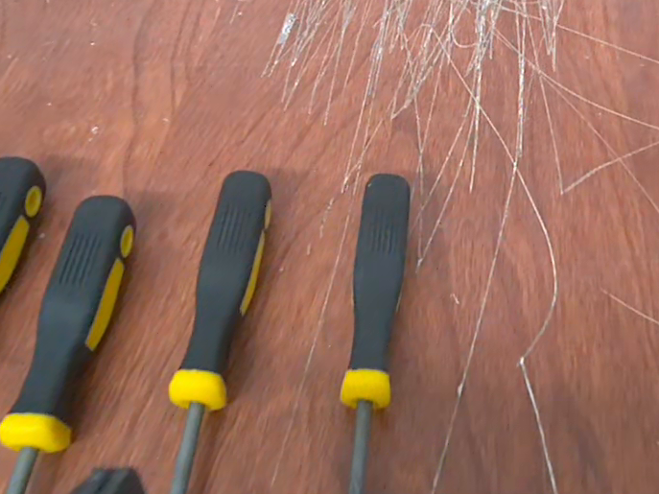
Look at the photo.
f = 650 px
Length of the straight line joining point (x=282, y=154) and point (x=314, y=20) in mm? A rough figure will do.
59
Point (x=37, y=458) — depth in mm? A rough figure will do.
175
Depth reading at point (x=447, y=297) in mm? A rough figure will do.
182
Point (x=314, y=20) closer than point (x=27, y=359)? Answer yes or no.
No
